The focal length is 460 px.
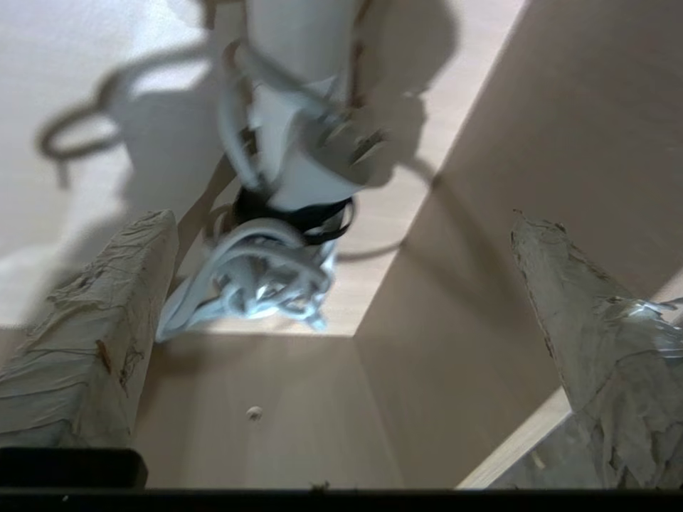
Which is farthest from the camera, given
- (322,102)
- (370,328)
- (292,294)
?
(370,328)

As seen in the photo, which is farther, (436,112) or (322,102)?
(436,112)

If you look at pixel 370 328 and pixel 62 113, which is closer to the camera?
pixel 62 113

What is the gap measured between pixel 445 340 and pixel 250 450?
11.5 cm

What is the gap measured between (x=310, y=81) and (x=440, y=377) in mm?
144

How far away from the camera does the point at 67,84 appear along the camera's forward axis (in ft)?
0.53

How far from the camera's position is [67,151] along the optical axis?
177 millimetres

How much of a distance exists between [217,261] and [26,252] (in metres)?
0.10

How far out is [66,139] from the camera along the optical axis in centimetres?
17.3

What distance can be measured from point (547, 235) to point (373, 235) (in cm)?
13.7

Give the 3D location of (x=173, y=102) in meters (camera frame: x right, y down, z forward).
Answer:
(-0.066, -0.060, 0.174)

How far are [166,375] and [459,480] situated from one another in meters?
0.16

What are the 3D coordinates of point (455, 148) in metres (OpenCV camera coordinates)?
(0.053, -0.050, 0.218)

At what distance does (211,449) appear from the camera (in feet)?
0.75

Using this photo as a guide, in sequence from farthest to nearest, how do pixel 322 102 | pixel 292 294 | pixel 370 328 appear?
pixel 370 328
pixel 292 294
pixel 322 102

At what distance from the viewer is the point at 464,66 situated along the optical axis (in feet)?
0.64

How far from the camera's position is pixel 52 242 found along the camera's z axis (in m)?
0.20

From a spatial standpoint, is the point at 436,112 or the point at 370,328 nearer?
the point at 436,112

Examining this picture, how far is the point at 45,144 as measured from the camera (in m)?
0.17

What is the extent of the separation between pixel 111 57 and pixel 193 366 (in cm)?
16.5

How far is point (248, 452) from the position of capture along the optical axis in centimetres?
23.2

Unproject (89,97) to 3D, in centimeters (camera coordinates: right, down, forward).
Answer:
(-9.5, -6.0, 16.5)

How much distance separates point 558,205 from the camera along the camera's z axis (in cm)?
16.4
